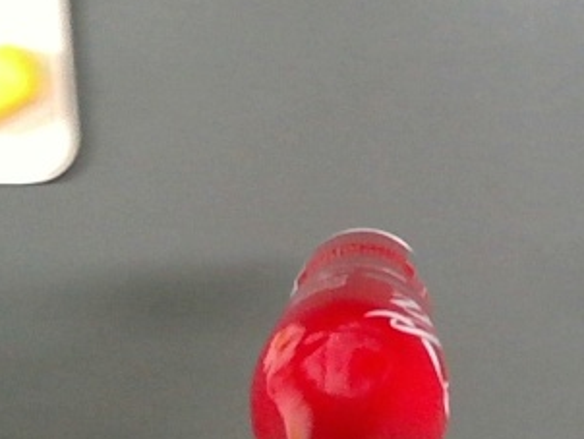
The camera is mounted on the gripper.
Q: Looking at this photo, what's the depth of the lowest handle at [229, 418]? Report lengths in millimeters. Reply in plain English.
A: I can't see the lowest handle here.
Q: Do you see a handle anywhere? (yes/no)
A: no
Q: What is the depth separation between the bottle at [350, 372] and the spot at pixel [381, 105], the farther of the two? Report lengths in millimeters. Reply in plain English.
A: Depth difference is 364 millimetres.
